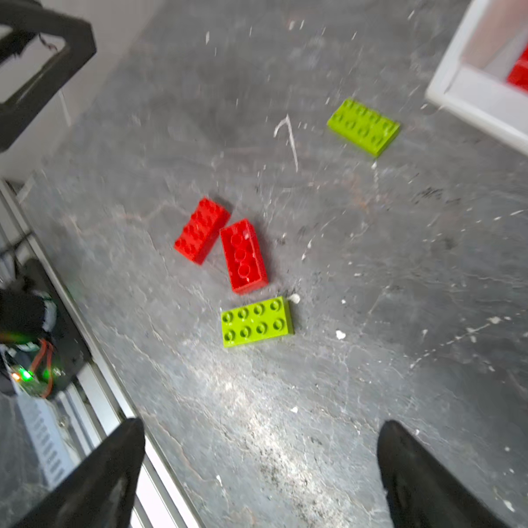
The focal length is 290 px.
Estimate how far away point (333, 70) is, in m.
0.328
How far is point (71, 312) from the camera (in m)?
0.383
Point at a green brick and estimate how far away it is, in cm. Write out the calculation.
Position in the image: (357, 123)
Opposite edges: (337, 109), (390, 142)
Span in pixels = √((390 - 337)² + (142 - 109)²) = 62 px
Physical span ≈ 6.4 cm
Distance = focal length · physical span / span in pixels = 290 · 6.4 / 62 = 29.9 cm
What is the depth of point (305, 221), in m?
0.295
